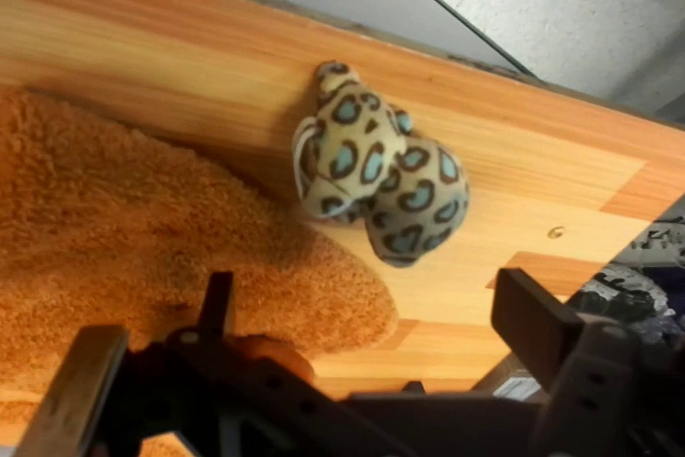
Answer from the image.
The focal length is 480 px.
Please work out how wide the leopard-spotted plushy is.
Options: 0.062 m | 0.103 m
Answer:
0.062 m
How far off is the orange towel from whoever took this picture?
Options: 0.164 m | 0.319 m
Answer:
0.164 m
Order the leopard-spotted plushy and the wooden counter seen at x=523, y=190 by distance to the camera: which is closest?
Options: the leopard-spotted plushy | the wooden counter
Answer:
the leopard-spotted plushy
